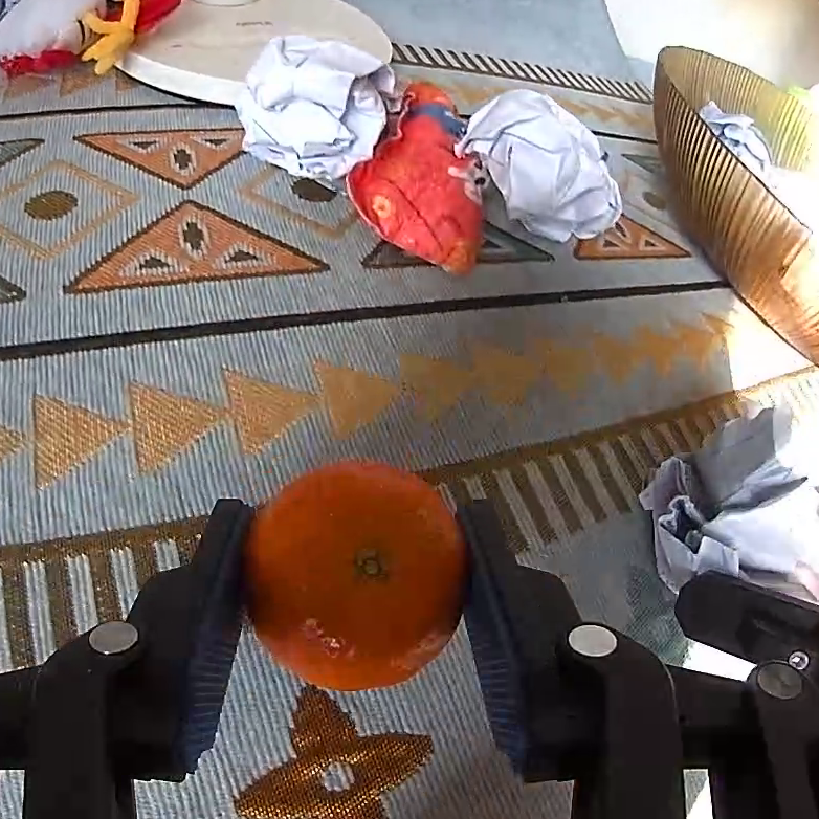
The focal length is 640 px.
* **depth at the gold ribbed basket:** 8.8 inches
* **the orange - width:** 1.4 inches
